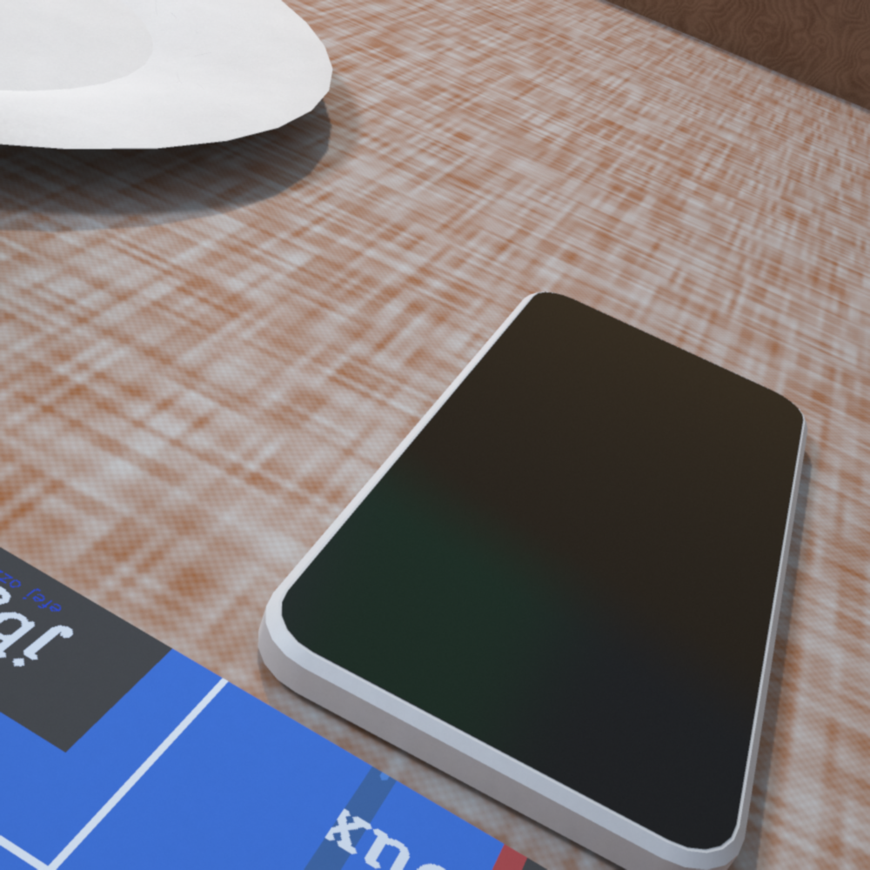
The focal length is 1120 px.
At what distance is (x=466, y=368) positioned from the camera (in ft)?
0.791

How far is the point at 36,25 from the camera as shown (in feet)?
1.109

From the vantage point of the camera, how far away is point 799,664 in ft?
0.671

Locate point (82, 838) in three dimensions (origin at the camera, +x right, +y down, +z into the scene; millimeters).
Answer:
(-31, 35, 98)

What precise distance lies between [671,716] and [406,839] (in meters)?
0.073

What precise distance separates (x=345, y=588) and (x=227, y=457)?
4.4 cm

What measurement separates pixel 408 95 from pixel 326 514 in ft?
0.832

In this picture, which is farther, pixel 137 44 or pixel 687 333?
pixel 137 44

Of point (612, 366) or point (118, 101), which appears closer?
point (612, 366)

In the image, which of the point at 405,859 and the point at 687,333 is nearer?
the point at 405,859

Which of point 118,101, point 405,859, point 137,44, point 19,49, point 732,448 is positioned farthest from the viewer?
point 137,44

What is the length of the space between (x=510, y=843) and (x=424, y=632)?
3.2 centimetres

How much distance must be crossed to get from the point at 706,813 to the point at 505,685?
3.3 cm

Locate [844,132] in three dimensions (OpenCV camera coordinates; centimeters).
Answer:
(21.6, -15.9, 59.2)

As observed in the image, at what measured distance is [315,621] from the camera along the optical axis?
6.42 inches

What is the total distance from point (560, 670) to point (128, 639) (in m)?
0.075

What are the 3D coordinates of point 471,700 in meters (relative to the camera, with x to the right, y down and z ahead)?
(0.005, 0.038, 0.160)

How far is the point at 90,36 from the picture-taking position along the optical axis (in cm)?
34.5

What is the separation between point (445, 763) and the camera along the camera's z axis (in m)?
0.156

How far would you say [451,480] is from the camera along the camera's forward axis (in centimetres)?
20.3

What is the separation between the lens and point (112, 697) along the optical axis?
0.111 metres

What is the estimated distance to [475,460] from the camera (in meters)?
0.211

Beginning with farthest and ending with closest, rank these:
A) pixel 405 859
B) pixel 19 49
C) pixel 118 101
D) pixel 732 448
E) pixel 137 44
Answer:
pixel 137 44 → pixel 19 49 → pixel 118 101 → pixel 732 448 → pixel 405 859
